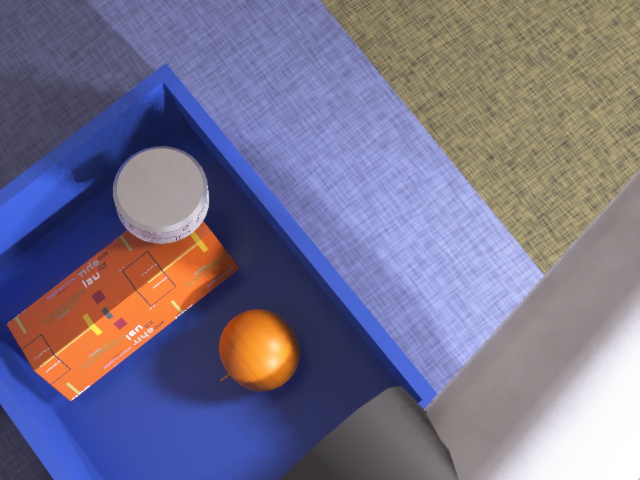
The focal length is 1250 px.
<question>Estimate how far from the lens the can at (161, 194) is. Round it.</question>
<answer>112 cm.</answer>
<question>Give an estimate of the distance between the box at (116, 305) and the can at (161, 194). Round it.</question>
<answer>11 cm.</answer>
<question>What is the distance between the camera and the box at (116, 305)? Round it.</question>
<answer>113 cm.</answer>
<question>Point (134, 190) is how far from the camera? Round it.</question>
<answer>112 cm.</answer>
<question>the depth at point (148, 389)? Round it.</question>
<answer>120 cm.</answer>
<question>Along the viewing direction, how far away is point (453, 139)? Round it.</question>
<answer>199 cm.</answer>
<question>what is distance of point (92, 415) to the camera
Round it.</question>
<answer>120 cm.</answer>
<question>the depth at point (371, 357)? Round it.</question>
<answer>118 cm.</answer>
